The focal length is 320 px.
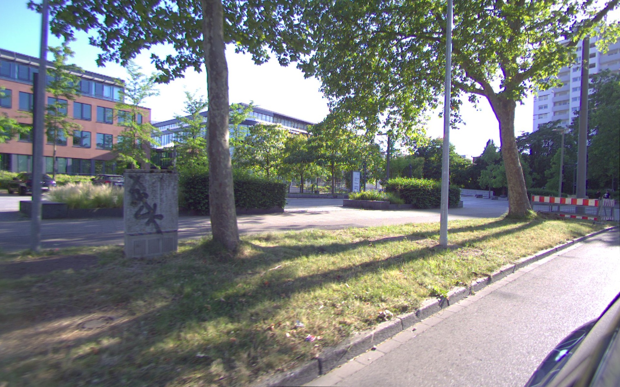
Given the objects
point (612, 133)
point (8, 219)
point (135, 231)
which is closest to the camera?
point (135, 231)

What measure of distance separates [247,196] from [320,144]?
1804 centimetres

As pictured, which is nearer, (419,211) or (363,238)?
(363,238)

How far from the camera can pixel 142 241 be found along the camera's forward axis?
5041 mm

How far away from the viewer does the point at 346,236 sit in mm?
7523

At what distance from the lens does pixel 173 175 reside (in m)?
5.25

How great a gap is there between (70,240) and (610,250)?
12183 mm

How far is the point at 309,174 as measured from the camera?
33630 mm

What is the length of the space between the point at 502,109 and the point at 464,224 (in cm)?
549

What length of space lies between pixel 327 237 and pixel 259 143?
2679 cm

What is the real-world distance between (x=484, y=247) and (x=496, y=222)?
4711mm

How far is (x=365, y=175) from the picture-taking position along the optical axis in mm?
45230

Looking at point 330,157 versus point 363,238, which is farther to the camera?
point 330,157

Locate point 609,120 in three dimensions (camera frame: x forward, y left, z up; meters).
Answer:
(29.20, -27.70, 6.13)

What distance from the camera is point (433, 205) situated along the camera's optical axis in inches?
776

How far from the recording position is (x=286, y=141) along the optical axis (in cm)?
3204

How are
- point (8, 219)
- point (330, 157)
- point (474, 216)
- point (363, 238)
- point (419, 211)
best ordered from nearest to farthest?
point (363, 238), point (8, 219), point (474, 216), point (419, 211), point (330, 157)

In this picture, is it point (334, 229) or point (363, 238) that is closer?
point (363, 238)

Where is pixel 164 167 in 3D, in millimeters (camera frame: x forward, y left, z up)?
(5171, 2273, 352)

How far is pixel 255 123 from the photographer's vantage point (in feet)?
109

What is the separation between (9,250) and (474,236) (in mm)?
9770

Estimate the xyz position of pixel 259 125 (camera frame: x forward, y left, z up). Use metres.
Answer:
(33.12, 4.81, 6.40)

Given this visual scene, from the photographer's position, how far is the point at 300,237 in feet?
24.0
